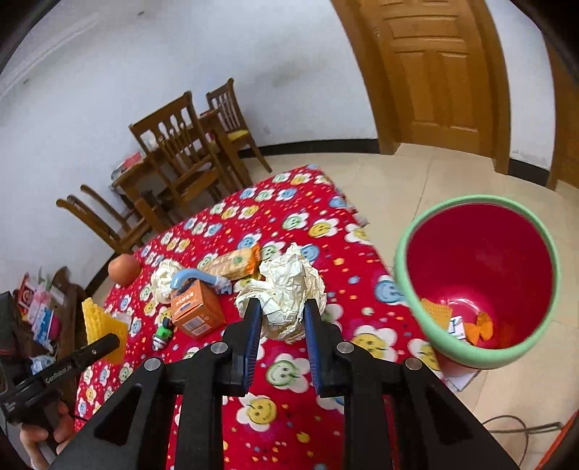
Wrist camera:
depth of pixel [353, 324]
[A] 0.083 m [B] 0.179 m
[B]
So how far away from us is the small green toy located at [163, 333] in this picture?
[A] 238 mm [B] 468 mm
[A]
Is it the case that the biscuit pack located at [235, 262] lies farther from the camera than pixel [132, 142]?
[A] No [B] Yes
[A]
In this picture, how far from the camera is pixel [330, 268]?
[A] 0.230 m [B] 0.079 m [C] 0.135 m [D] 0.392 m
[A]
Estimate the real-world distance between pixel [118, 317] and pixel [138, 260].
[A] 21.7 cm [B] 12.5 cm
[A]
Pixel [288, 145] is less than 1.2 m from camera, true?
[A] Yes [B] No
[B]
